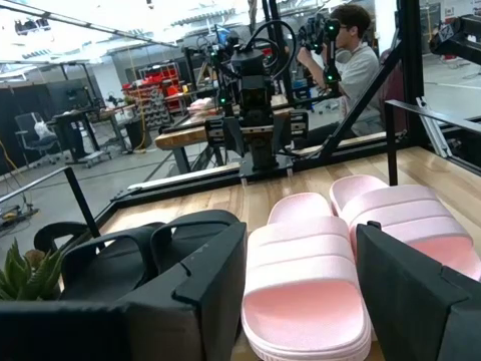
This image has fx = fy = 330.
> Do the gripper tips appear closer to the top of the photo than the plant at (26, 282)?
Yes.
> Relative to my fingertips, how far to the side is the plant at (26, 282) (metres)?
It comes to 0.274 m left.
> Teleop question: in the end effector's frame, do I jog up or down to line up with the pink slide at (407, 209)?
It's down.
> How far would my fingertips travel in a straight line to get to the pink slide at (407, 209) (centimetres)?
About 21.3 cm.
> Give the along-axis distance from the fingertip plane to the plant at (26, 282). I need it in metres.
The plant at (26, 282) is 0.185 m ahead.
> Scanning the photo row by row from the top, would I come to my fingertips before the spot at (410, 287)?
Yes.
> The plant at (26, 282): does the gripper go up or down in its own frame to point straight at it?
It's down in the gripper's frame.
